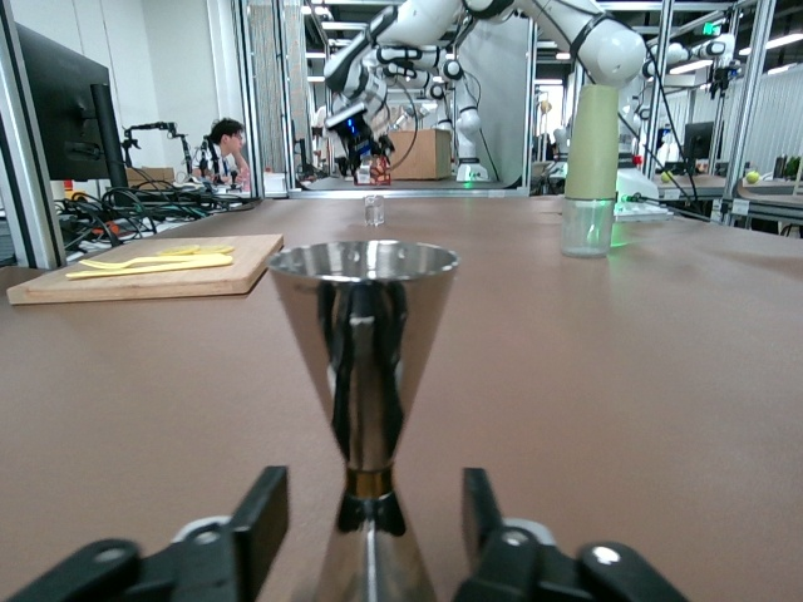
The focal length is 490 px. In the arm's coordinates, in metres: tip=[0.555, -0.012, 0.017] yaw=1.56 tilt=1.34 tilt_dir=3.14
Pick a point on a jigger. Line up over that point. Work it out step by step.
Jigger: at (364, 304)
Where the gripper would land: (379, 560)
Offset right in the image: about 0.003 m
Offset up in the image: about -0.027 m, ignoring height (the point only appears above the landing spot because of the viewpoint)
Image right, in the arm's axes = (cos(yaw), sin(yaw)) = (cos(1.56), sin(1.56)) = (0.011, 1.000)
Image up, in the arm's axes = (-sin(yaw), cos(yaw)) = (-1.000, 0.011)
Move = offset right * image right + offset up * image up = 0.003 * (0.011, 1.000) + (-0.027) * (-1.000, 0.011) = (0.027, 0.003) m
Target = tip + move = (0.555, -0.012) + (0.027, 0.003) = (0.582, -0.009) m
Length of the move = sqrt(0.027^2 + 0.003^2) = 0.027 m
Already lined up (within 0.02 m)? 0.027 >= 0.02, so no
